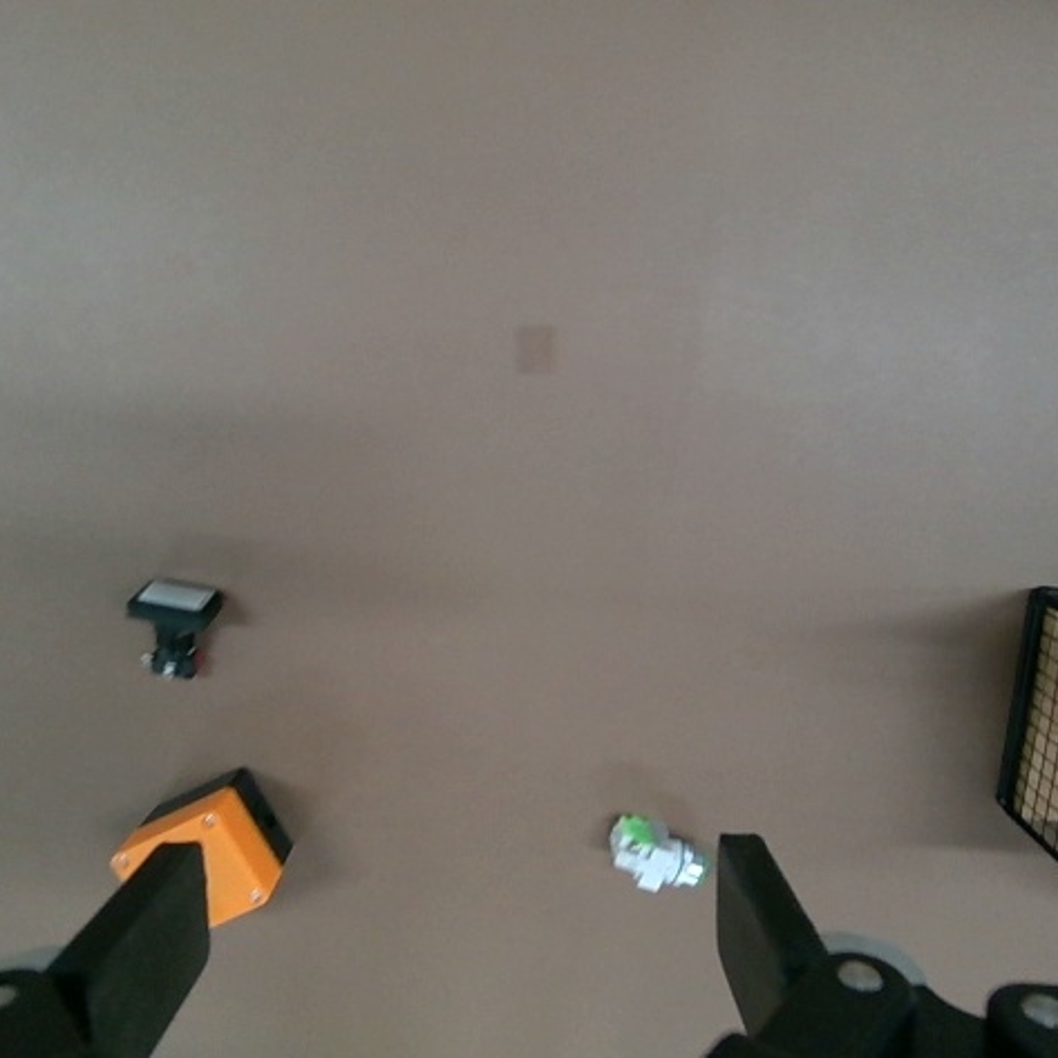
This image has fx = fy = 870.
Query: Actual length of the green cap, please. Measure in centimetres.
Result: about 6.7 cm
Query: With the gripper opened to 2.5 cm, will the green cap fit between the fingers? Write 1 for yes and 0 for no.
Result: 0
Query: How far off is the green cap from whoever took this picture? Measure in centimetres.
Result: about 56.5 cm
